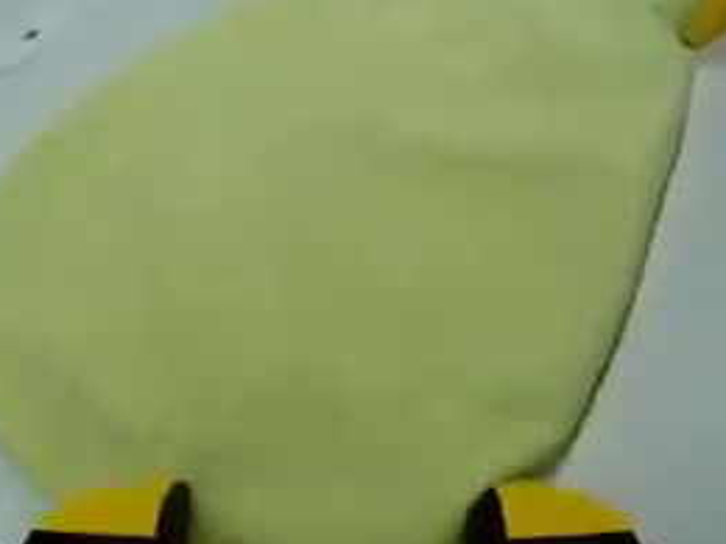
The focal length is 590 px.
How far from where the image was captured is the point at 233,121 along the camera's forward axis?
20.7 cm

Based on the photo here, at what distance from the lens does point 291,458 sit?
0.13 m

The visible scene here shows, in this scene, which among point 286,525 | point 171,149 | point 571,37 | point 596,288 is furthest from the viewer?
point 571,37

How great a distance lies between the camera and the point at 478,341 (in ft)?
0.47

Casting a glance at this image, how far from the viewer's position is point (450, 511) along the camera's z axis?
0.12 meters

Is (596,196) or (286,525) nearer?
(286,525)

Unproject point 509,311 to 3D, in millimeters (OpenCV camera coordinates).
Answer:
(37, 10, 149)

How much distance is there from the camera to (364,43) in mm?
234

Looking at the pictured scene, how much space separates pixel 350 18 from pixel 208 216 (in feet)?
0.42

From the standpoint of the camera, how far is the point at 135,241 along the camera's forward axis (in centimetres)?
17.2

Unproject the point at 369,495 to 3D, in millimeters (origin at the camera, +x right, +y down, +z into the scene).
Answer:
(2, 48, 121)

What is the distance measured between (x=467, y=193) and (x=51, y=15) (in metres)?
0.28

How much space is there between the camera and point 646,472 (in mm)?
125

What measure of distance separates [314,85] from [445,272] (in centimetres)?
10.1

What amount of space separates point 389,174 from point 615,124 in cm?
8.4

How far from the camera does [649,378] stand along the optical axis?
0.14 meters

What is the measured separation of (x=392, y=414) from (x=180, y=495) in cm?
5.1

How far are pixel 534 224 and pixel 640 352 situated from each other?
4.8cm

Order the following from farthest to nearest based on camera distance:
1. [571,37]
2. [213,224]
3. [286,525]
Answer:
[571,37]
[213,224]
[286,525]

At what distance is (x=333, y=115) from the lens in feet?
0.67

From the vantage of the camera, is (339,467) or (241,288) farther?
(241,288)

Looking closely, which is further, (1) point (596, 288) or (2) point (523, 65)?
(2) point (523, 65)

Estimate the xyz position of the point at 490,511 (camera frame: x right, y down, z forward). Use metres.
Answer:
(0.023, 0.044, 0.102)
